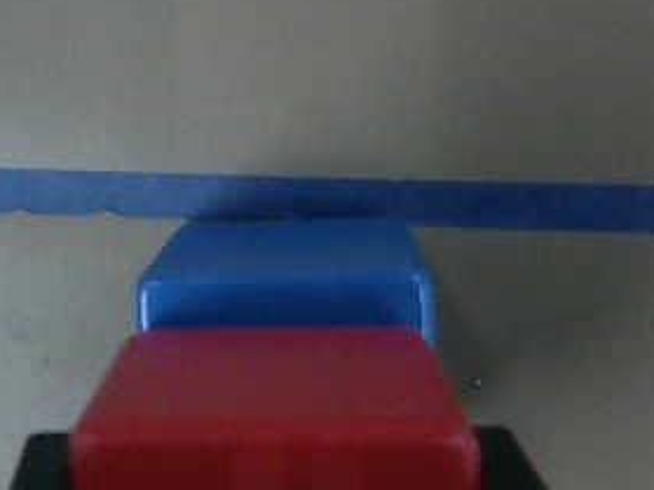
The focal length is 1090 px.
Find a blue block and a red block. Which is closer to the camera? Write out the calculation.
Blue block: at (287, 275), depth ≈ 18.3 cm
Red block: at (277, 472), depth ≈ 14.0 cm
Depths: 14.0 < 18.3
Closer to the camera: red block
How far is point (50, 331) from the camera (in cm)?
23.9
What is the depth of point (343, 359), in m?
0.166
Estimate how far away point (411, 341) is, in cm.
17.4
